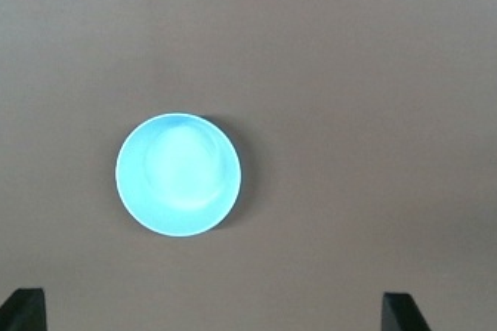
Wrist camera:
Edge to edge, the sky-blue bowl spans 123 millimetres.
The estimated depth of the sky-blue bowl from the camera is 583 millimetres.
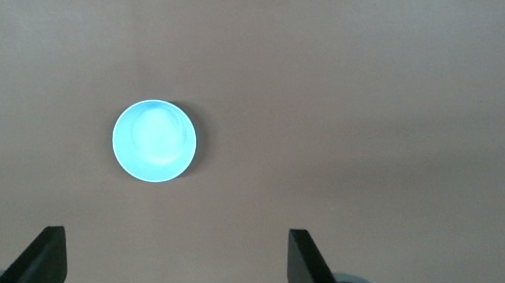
The estimated depth of the sky-blue bowl from the camera is 576 millimetres.
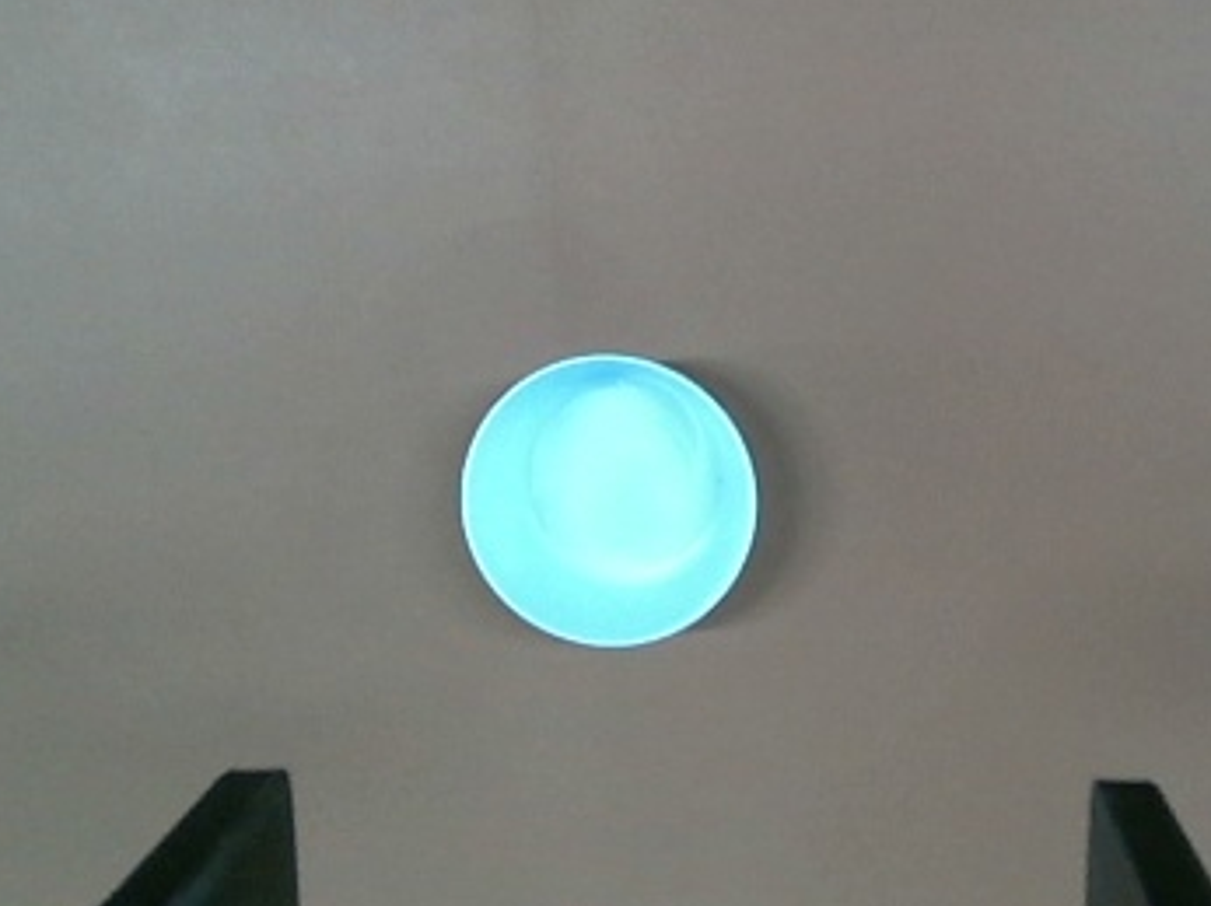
The estimated depth of the sky-blue bowl from the camera is 583 millimetres.
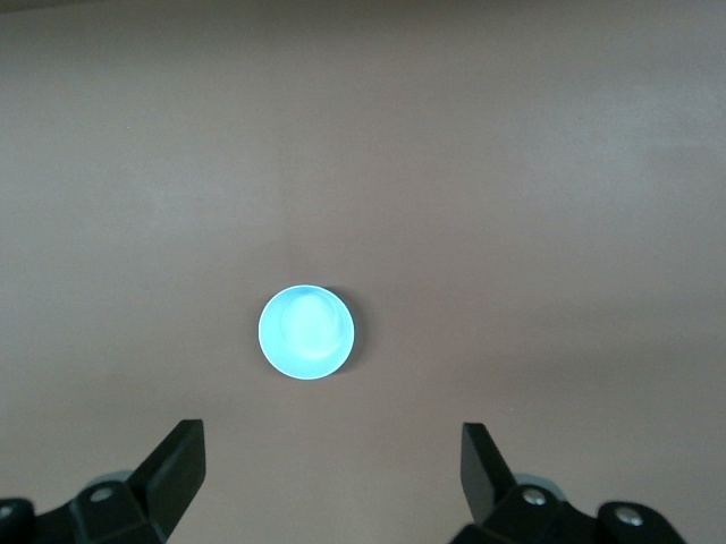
The estimated depth of the sky-blue bowl from the camera is 583 millimetres.
